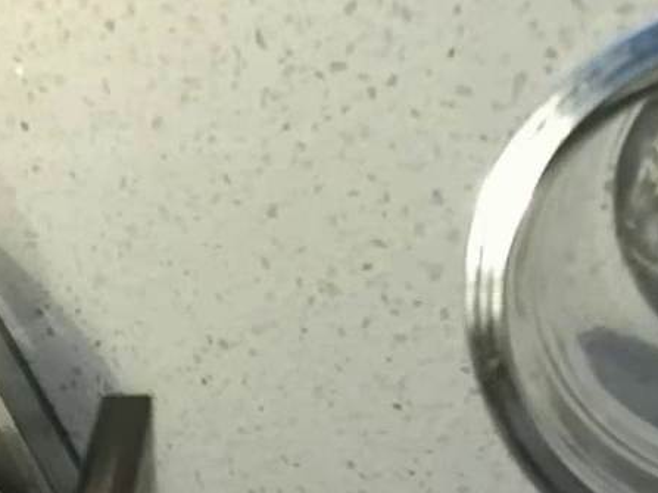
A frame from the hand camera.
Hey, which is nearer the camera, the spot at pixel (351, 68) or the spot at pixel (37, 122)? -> the spot at pixel (351, 68)
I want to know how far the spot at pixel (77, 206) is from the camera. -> Approximately 11.4 inches.
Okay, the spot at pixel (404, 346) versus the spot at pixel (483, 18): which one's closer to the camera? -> The spot at pixel (483, 18) is the nearer one.
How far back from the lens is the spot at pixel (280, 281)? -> Depth: 10.7 inches.
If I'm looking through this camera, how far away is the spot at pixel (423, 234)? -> The spot at pixel (423, 234) sits about 9.9 inches away.
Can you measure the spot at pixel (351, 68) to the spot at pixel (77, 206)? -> ~3.6 inches
